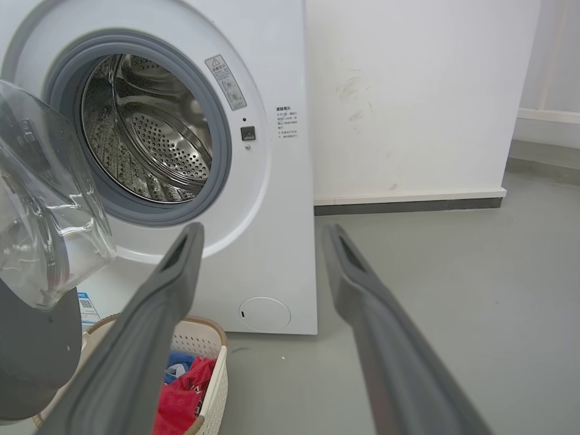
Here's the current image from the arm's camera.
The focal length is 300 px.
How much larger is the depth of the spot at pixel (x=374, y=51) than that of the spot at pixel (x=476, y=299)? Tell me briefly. 137 mm farther.
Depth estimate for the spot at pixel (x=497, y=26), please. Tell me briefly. It's 876 mm away.
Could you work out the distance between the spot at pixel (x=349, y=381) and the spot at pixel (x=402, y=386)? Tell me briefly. Around 632 mm.
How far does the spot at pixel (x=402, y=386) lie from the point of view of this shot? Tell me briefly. Its depth is about 63 mm.
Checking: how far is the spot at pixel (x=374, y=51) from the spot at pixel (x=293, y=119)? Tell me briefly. roughly 648 mm
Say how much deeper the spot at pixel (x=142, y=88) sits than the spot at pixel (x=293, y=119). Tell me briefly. Roughly 325 mm farther from the camera.
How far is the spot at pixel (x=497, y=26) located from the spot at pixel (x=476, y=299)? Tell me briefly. I'd say 759 mm.
